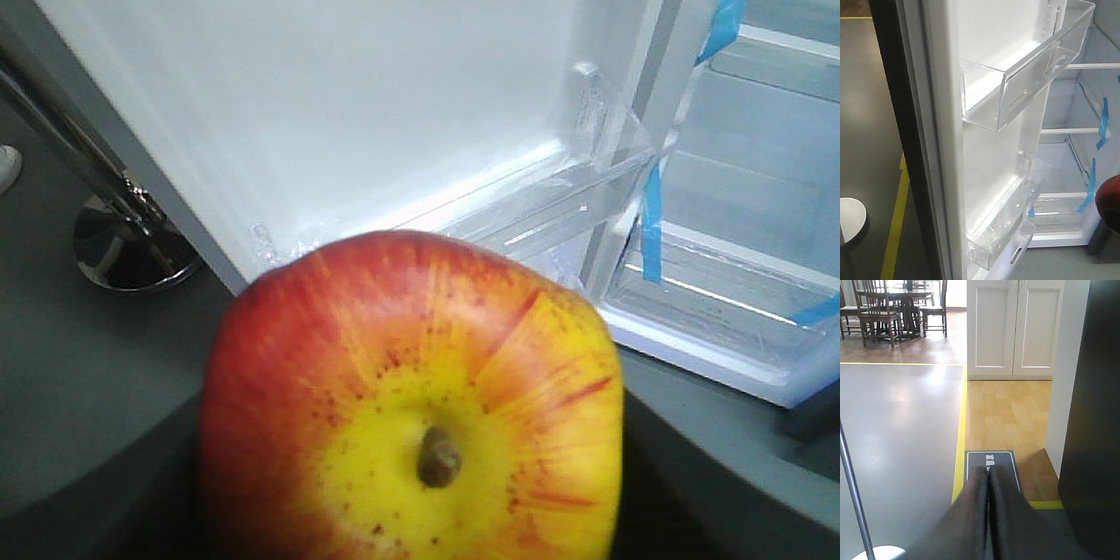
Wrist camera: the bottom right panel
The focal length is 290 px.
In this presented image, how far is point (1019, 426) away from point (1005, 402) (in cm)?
45.7

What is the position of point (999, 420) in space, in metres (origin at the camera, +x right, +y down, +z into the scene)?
(0.152, 0.002, 2.244)

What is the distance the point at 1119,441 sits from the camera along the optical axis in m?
0.792

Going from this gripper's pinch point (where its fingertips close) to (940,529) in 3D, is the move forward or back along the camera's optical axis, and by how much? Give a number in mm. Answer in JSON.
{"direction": "back", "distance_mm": 46}

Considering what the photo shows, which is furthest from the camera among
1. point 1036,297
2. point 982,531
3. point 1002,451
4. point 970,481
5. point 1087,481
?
point 1036,297

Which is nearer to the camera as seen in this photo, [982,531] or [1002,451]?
[982,531]

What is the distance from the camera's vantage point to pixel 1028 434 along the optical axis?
2.038 metres

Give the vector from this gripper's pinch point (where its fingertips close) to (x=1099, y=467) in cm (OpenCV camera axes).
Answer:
(38.5, 13.0, 82.1)

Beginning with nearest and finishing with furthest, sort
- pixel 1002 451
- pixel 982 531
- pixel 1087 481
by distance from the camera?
pixel 982 531 < pixel 1087 481 < pixel 1002 451

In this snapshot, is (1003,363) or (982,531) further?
(1003,363)

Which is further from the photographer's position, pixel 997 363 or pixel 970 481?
pixel 997 363

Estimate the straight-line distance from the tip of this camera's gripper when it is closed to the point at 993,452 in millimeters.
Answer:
1725

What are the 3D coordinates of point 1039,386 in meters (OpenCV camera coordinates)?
(0.608, -0.345, 2.933)

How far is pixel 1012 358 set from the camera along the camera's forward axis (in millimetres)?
3023

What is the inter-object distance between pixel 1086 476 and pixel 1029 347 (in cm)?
214.0

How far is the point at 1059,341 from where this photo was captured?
5.073ft

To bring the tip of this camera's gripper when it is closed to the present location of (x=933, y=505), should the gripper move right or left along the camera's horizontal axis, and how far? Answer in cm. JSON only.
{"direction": "left", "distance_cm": 22.5}

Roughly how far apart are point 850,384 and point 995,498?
3.110m

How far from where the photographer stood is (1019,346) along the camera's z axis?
2962mm

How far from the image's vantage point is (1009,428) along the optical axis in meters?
2.122

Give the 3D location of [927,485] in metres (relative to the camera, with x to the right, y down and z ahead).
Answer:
(-0.277, 0.342, 1.549)

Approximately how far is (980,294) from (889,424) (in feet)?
4.929

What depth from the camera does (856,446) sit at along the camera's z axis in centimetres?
189.0

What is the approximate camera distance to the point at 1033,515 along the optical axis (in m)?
0.081

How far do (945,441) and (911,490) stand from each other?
49.7 cm

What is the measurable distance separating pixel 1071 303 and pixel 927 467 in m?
1.161

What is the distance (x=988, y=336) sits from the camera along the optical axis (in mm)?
2918
